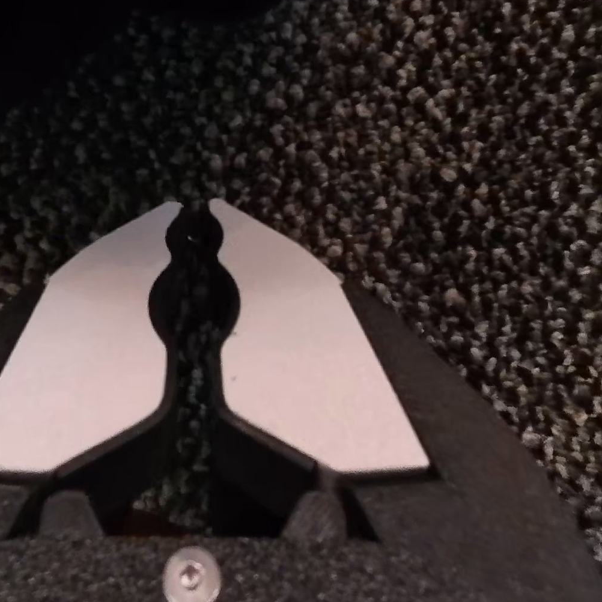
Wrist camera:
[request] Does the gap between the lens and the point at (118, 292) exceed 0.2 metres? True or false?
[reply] false
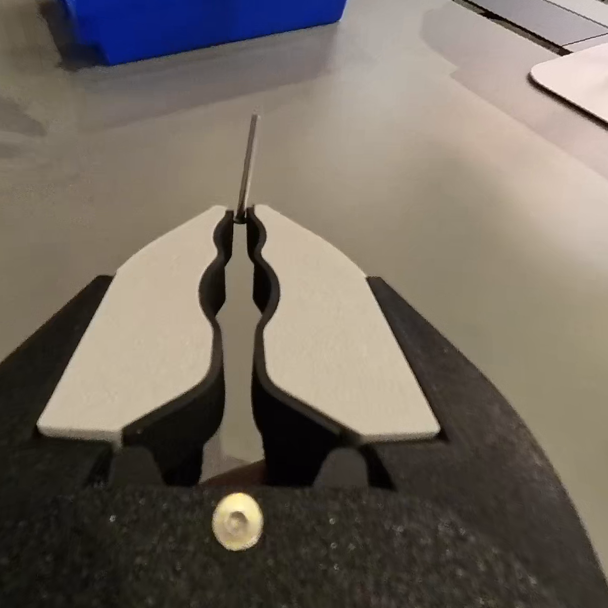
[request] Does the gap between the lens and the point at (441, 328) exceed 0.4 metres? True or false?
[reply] false
